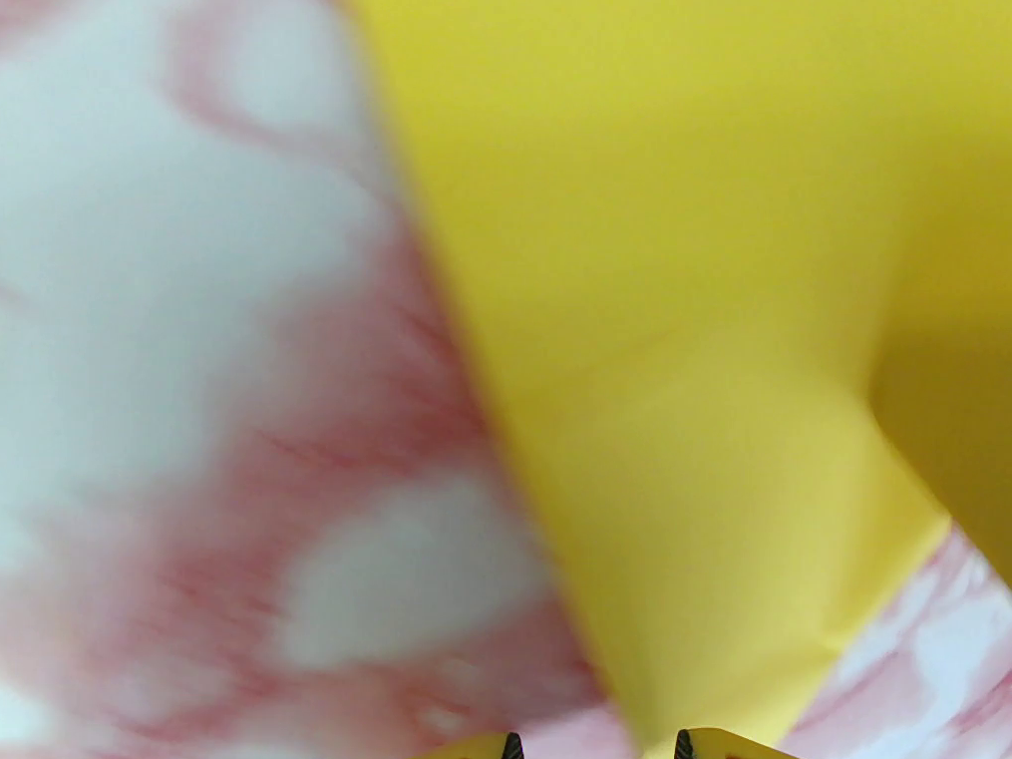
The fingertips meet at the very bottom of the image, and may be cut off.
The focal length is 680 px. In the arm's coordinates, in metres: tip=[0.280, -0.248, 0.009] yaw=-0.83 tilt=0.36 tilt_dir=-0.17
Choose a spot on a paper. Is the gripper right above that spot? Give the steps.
Paper: at (721, 261)
Spot straight below the gripper: (546, 712)
Error right in the picture: about 0.018 m
Error up in the picture: about 0.066 m
Picture right, in the arm's axes = (cos(yaw), sin(yaw)) = (cos(-0.83), sin(-0.83)) = (0.675, -0.738)
Picture up, in the arm's axes = (-sin(yaw), cos(yaw)) = (0.738, 0.675)
Move = error right * picture right + error up * picture up = 0.018 * (0.675, -0.738) + 0.066 * (0.738, 0.675) = (0.061, 0.031) m
Goal = tip + move = (0.280, -0.248) + (0.061, 0.031) = (0.341, -0.217) m
Length of the move = sqrt(0.061^2 + 0.031^2) = 0.068 m
Lined up (within 0.02 m)? 0.068 >= 0.02, so no
